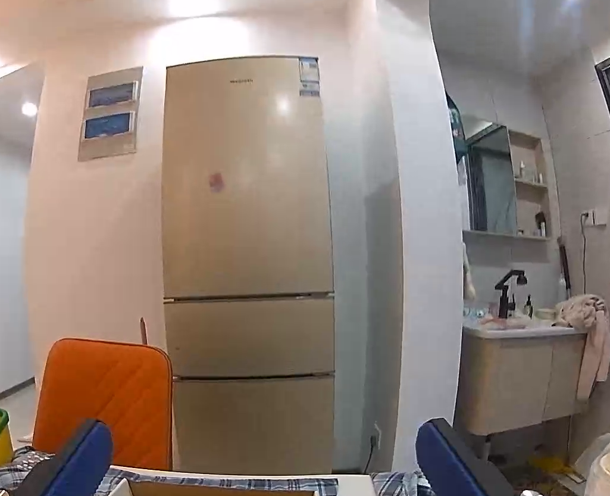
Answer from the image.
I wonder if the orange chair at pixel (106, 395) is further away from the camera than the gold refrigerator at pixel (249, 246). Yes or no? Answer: no
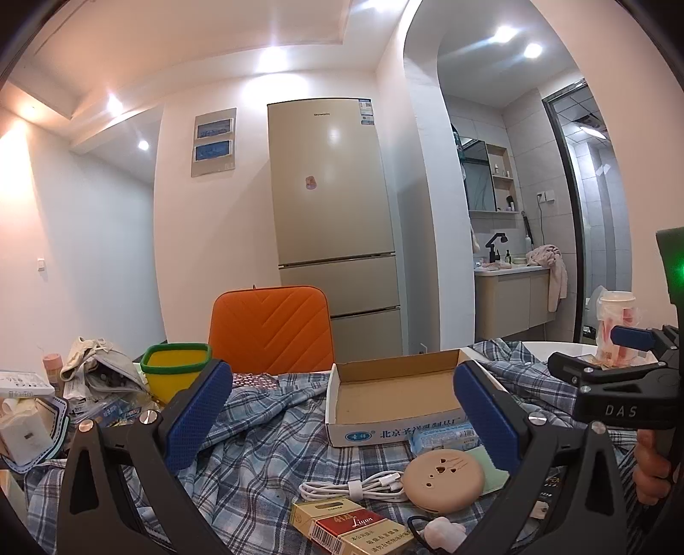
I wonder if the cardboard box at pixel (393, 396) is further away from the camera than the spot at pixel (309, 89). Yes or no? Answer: no
